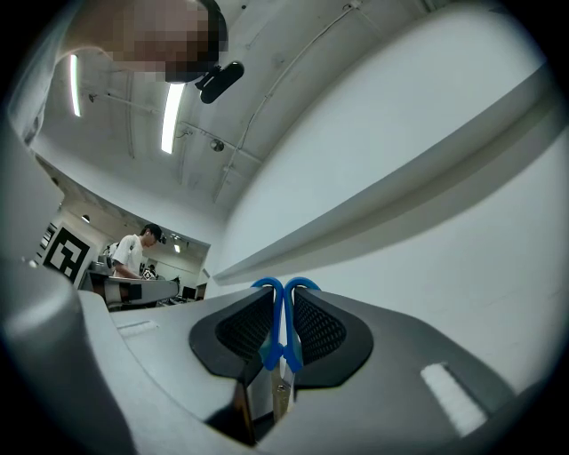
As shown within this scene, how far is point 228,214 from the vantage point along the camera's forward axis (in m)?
2.896

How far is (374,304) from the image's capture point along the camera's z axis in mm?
354

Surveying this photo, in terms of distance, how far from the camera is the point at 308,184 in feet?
2.198

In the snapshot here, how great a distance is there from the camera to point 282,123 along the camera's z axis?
1460mm

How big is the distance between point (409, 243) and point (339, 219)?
0.880 feet

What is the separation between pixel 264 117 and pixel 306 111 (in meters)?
0.520

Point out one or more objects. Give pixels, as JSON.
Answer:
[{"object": "scissors", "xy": [282, 330]}]

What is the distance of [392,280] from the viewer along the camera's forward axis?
34.0 centimetres

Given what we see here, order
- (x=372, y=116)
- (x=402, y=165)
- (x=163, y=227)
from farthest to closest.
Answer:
(x=163, y=227) > (x=372, y=116) > (x=402, y=165)

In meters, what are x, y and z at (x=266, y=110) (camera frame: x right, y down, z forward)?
(-0.234, -1.354, 1.323)

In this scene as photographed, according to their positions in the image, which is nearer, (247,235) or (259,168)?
(247,235)

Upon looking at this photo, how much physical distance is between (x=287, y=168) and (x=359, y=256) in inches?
31.94

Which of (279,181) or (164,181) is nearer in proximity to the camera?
(279,181)

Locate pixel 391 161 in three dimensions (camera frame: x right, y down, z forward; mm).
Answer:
(322, -189, 324)

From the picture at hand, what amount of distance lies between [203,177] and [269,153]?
5.144 ft

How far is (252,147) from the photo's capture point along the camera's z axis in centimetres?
173.7

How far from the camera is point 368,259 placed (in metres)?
0.433

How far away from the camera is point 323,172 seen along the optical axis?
0.598 m
